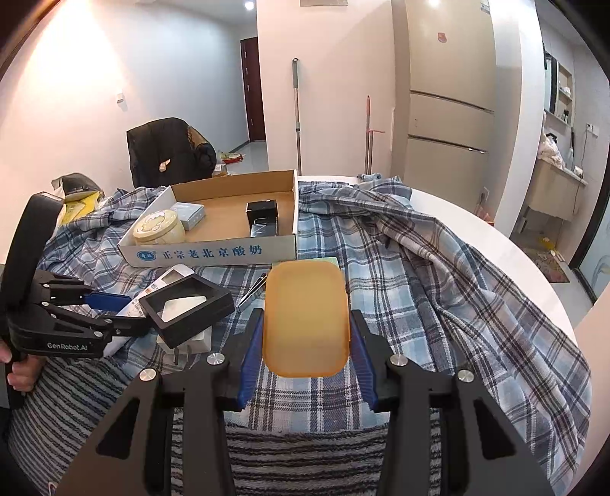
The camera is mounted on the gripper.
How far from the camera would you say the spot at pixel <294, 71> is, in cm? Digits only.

124.0

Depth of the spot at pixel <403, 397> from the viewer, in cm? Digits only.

5.6

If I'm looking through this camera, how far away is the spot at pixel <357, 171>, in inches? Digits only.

64.4

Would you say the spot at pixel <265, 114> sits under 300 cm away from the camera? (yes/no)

Yes.

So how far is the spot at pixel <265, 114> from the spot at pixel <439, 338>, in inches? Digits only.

69.5

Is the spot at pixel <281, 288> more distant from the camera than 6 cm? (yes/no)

Yes.

